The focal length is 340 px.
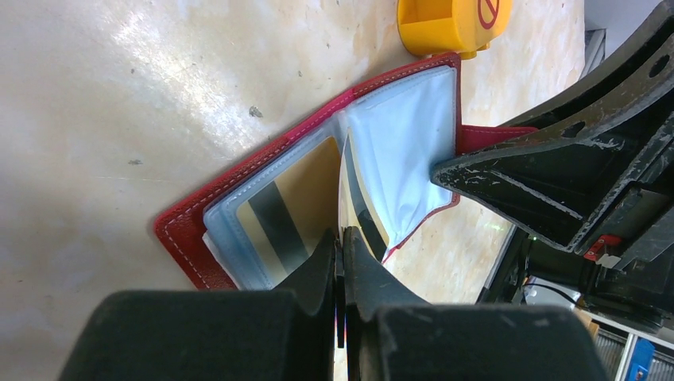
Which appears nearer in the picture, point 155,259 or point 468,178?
point 155,259

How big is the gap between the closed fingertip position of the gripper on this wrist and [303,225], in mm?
18

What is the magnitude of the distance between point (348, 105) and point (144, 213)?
0.094 meters

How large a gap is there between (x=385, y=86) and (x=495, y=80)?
14.8 centimetres

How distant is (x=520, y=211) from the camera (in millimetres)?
185

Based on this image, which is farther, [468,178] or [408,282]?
[408,282]

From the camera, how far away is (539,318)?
0.105ft

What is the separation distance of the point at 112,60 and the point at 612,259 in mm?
212

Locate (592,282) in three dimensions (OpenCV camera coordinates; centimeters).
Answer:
(24.2, 8.9, 32.8)

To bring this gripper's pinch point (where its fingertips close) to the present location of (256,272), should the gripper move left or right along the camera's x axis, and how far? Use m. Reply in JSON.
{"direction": "left", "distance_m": 0.035}

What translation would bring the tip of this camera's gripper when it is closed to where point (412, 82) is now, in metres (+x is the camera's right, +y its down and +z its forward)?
(0.034, -0.072, 0.016)

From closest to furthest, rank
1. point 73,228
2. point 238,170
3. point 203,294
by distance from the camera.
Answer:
point 203,294, point 73,228, point 238,170

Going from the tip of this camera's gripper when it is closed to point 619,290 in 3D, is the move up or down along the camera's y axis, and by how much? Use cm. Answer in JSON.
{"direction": "down", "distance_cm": 6.9}

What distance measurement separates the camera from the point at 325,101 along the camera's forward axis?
0.496 feet

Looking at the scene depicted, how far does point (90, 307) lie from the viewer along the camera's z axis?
4.08 inches

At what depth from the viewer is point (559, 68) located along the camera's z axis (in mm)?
371

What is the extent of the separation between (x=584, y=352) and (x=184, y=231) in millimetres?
115

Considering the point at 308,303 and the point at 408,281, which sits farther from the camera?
the point at 408,281

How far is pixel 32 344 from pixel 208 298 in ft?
0.333

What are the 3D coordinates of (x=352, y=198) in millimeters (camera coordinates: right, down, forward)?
(5, 4, 165)

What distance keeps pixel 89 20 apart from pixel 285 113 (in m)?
0.067

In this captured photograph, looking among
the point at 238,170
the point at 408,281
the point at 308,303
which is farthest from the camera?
the point at 408,281

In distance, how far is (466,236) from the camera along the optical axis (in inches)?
11.48

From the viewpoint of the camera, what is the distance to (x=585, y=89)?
154mm

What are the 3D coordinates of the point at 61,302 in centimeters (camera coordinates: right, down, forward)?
(-8.1, 3.2, 9.8)

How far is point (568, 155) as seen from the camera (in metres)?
0.155

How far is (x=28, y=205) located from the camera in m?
0.089
